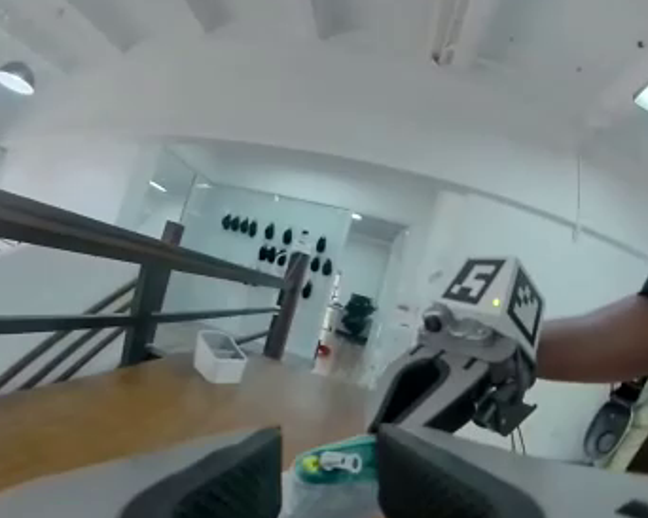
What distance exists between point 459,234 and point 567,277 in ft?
3.527

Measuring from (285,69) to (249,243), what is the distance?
2.651m

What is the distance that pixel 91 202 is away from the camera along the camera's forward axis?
308.9 centimetres

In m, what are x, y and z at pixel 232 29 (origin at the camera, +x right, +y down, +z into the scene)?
(-1.122, -2.845, 2.957)

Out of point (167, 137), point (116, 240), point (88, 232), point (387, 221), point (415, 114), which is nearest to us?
point (88, 232)

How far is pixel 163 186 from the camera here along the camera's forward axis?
4.130 m

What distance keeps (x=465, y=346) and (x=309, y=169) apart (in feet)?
14.429

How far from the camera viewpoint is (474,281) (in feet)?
0.770

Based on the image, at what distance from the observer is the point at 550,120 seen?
223.9 cm

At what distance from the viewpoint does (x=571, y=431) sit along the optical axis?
76.27 inches

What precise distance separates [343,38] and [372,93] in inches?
34.68

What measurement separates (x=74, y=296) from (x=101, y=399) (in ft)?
7.037

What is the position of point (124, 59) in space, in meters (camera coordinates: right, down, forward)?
(-2.914, -2.992, 3.281)

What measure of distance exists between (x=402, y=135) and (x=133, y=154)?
3.146m

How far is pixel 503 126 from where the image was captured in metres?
2.298

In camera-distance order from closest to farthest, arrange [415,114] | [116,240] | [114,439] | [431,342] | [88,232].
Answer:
[431,342], [114,439], [88,232], [116,240], [415,114]

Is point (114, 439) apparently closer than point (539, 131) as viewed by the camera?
Yes

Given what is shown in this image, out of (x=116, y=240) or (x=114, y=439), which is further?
(x=116, y=240)

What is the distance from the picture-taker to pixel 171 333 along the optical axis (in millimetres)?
3227

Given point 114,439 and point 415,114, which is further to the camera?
point 415,114

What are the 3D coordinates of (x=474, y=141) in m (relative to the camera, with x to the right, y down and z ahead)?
(1.334, -1.073, 2.305)

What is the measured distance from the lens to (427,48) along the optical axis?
2456mm

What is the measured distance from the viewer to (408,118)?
7.990 ft
